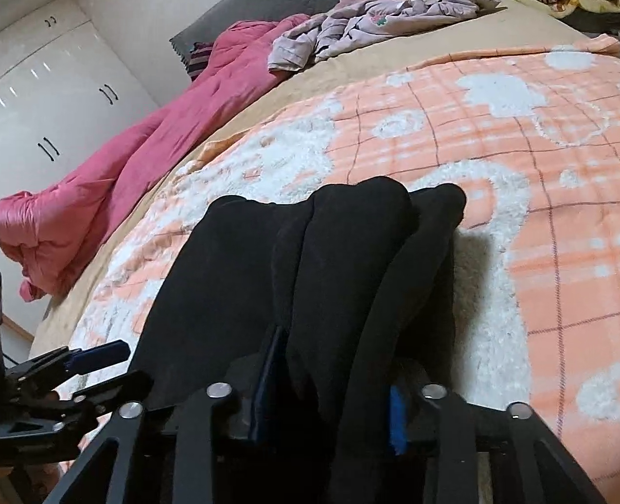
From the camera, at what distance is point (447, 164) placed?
0.691ft

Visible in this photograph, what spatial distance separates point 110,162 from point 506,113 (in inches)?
42.89

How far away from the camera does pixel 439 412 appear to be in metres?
0.064

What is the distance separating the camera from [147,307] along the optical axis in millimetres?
319

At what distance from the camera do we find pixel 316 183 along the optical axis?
28.7 cm

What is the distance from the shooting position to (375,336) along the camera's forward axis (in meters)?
0.099

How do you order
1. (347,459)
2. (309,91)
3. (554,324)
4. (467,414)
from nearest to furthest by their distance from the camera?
(467,414), (347,459), (554,324), (309,91)

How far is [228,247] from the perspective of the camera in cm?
20.0

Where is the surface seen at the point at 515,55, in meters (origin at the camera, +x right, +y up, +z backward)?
(0.296, 0.295, -0.289)

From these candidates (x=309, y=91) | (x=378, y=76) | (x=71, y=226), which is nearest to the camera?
(x=378, y=76)

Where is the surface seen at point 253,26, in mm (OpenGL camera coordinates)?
(-339, 1286, -1319)

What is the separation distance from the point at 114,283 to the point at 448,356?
487 mm

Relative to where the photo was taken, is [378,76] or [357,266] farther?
[378,76]

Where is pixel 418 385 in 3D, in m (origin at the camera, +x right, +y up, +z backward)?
(0.033, -0.041, -0.080)

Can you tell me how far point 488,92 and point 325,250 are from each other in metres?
0.289

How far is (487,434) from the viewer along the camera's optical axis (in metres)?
0.057

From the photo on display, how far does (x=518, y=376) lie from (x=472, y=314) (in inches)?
1.64

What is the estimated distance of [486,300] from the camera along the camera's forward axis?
13.2 cm

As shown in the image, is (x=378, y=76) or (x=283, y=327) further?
(x=378, y=76)

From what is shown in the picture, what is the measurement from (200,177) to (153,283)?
221 mm

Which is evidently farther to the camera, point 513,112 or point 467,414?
point 513,112

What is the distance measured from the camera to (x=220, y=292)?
17.8 cm

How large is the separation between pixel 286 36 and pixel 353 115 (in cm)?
64.6
